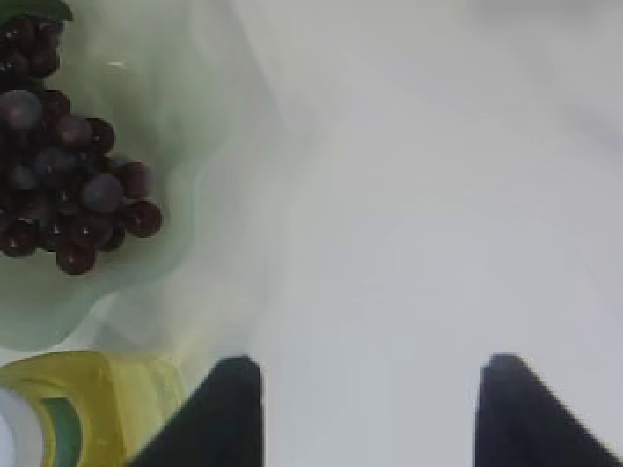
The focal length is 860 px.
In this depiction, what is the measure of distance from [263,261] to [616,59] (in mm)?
228

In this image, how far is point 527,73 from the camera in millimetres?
479

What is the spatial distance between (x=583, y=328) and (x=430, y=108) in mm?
144

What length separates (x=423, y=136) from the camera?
476 mm

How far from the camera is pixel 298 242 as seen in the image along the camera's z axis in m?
0.469

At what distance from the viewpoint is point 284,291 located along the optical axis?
46.4cm

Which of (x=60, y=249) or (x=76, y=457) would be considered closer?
(x=76, y=457)

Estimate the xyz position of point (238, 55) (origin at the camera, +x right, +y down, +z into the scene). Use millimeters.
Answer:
(-41, -101, 489)

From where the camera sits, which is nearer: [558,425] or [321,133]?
[558,425]

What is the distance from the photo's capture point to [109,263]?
43.8 centimetres

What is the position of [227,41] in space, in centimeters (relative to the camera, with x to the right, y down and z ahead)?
(-4.8, -10.9, 49.1)

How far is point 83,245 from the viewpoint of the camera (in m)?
0.412

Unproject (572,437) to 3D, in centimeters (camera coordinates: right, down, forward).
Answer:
(2.8, 2.2, 9.5)

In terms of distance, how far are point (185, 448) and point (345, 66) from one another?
41.0 cm

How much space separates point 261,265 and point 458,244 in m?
0.107

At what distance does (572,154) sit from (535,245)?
5.6 cm

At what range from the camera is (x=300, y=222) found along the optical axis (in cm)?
47.1

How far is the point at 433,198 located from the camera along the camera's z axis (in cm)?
46.9

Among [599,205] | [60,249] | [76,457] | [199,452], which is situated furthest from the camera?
[599,205]

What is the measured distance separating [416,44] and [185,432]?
0.416 meters

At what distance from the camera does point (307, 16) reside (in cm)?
49.2

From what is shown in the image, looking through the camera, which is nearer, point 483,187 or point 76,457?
point 76,457

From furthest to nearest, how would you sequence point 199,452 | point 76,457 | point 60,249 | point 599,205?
1. point 599,205
2. point 60,249
3. point 76,457
4. point 199,452
